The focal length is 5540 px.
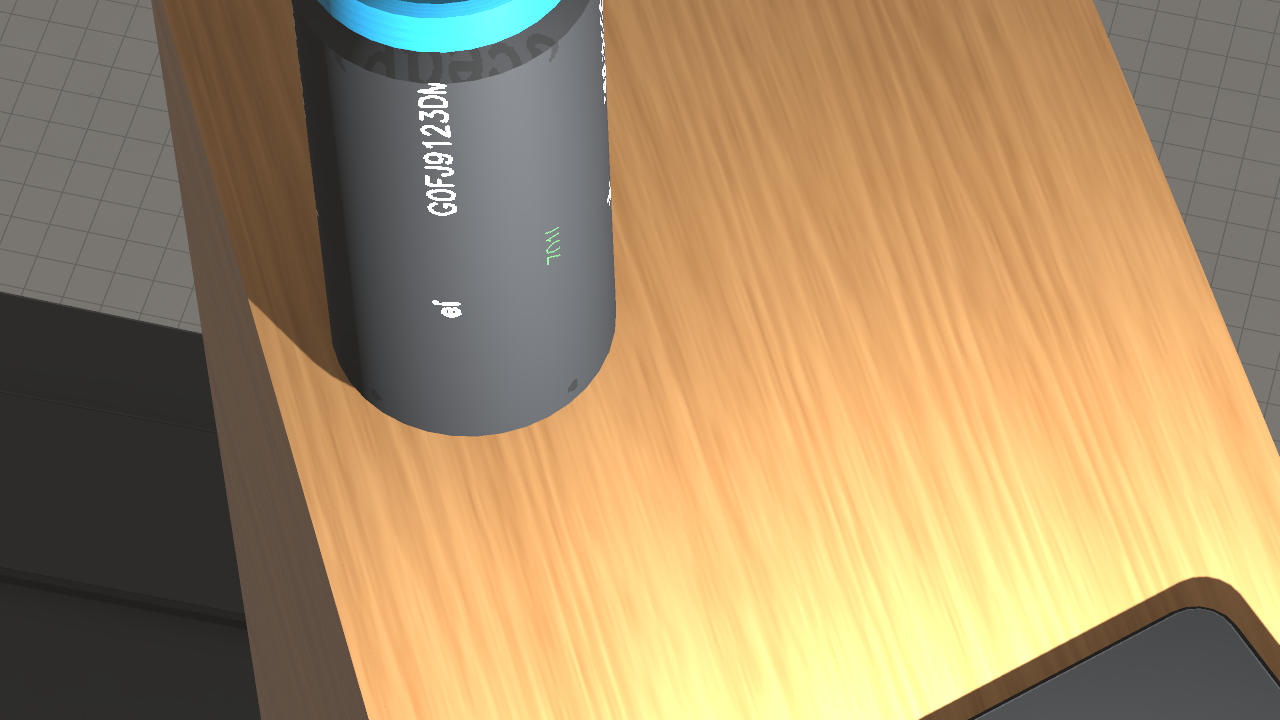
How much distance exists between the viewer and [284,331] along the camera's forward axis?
1.234m

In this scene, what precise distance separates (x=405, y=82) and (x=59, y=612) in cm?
75.3

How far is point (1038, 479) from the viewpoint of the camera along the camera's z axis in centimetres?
120.8

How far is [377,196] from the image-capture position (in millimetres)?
1143

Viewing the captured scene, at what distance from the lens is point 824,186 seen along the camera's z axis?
1.254 m

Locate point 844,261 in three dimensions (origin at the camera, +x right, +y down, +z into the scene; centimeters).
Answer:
(4.6, -2.2, 124.2)

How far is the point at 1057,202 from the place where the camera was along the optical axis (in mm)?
1250

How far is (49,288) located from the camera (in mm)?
2669

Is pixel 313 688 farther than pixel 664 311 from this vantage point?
Yes

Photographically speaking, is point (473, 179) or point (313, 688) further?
point (313, 688)

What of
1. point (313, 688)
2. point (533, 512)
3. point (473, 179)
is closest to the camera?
point (473, 179)

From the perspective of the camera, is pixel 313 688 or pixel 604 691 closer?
pixel 604 691

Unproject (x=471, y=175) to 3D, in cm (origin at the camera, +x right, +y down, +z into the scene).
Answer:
(-3.4, -3.8, 113.1)

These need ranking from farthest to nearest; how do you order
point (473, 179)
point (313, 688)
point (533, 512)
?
point (313, 688) → point (533, 512) → point (473, 179)

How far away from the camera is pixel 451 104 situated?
111.1 centimetres

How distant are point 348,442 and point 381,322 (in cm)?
4.4

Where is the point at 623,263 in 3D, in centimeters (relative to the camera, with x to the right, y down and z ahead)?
(-0.4, -2.2, 124.3)

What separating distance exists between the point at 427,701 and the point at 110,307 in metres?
1.500

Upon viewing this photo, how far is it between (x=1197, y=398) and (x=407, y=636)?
0.598 ft

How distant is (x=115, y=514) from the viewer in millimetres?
1844

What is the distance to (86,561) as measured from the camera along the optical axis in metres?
1.834

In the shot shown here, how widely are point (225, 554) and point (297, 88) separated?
22.78 inches

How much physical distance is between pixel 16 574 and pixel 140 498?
0.049m
